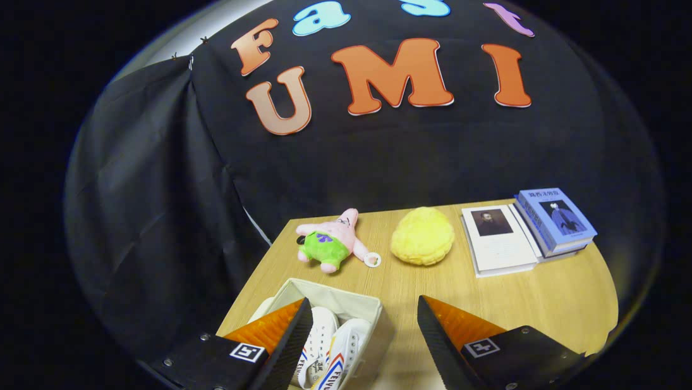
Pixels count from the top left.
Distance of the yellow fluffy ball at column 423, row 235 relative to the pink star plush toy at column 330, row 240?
Roughly 0.231 metres
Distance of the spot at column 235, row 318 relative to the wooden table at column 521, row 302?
Roughly 0.746 metres
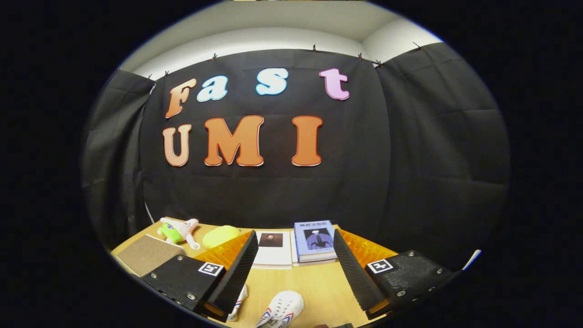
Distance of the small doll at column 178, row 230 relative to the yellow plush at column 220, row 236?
Roughly 0.246 metres
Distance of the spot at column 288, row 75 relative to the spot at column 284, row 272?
Roughly 1.126 metres
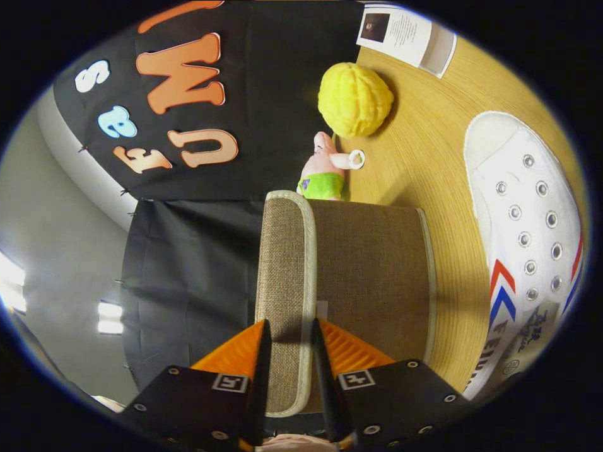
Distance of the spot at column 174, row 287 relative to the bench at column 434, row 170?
Roughly 1.261 metres
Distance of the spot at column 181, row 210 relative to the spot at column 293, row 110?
Roughly 0.998 metres
